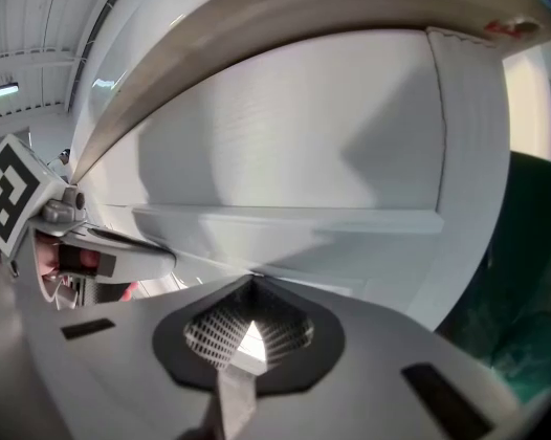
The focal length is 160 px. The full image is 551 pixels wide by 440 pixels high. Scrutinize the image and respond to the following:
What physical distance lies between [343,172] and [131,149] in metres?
0.191

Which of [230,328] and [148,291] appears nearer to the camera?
[230,328]

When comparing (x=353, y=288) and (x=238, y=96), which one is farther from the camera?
(x=353, y=288)

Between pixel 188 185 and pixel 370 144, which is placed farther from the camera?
pixel 188 185

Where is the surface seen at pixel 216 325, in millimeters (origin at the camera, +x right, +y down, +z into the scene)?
(-30, 57, 74)

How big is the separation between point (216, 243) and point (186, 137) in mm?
80

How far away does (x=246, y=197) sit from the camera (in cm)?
10.3

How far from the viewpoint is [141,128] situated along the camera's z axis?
96mm

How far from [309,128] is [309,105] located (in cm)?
1.0

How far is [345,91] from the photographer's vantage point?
5.1cm

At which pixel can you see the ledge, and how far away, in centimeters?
[296,218], 9.5 centimeters

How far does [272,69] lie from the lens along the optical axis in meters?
0.053

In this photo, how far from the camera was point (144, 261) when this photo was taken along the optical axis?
107 mm

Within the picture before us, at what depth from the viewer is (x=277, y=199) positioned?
97 mm

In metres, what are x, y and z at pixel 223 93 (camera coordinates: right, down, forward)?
(-0.027, -0.067, 0.065)

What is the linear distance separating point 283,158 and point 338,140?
0.090ft

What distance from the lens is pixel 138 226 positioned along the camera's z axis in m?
0.162

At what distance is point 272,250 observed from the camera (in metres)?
0.106
